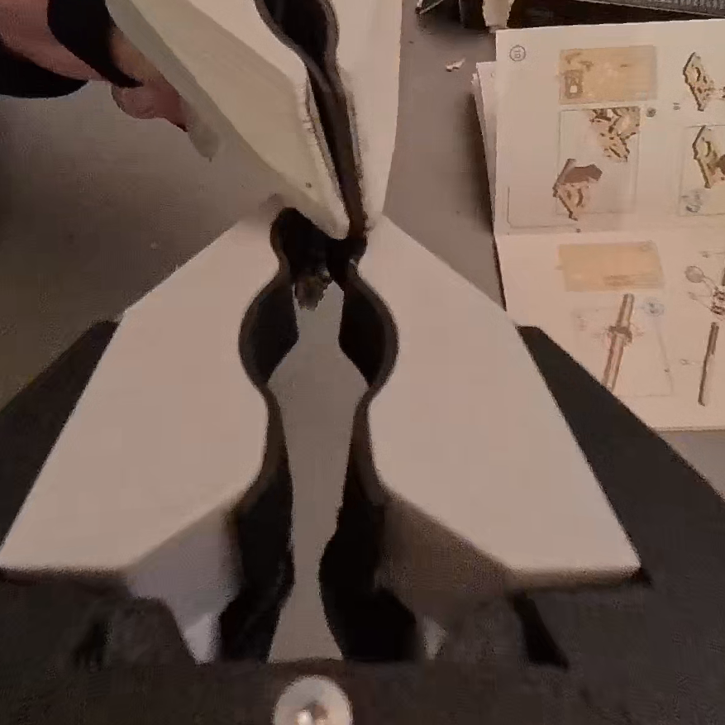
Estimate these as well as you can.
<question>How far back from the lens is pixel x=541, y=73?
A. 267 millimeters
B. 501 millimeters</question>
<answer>A</answer>
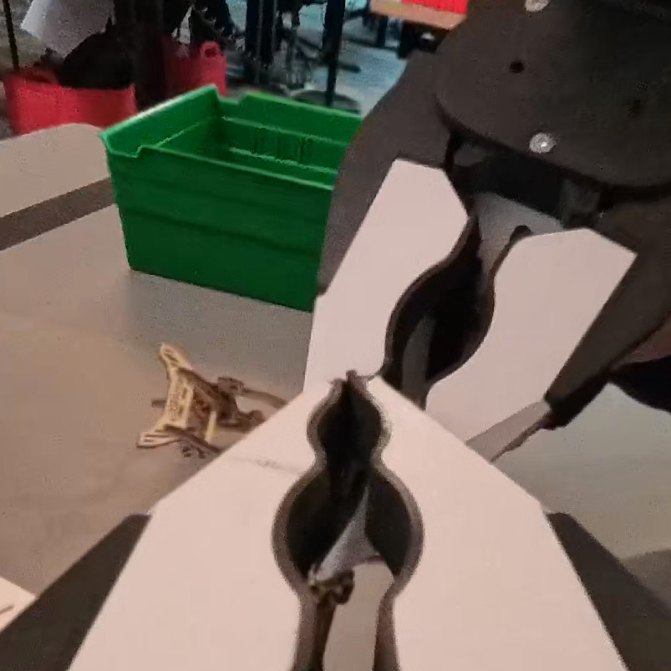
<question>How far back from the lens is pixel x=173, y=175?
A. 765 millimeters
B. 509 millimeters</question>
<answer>B</answer>
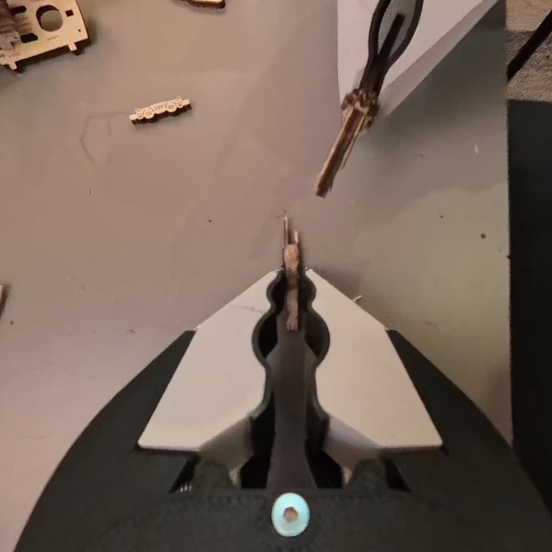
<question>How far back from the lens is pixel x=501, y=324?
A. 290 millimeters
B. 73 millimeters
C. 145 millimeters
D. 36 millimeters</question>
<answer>C</answer>
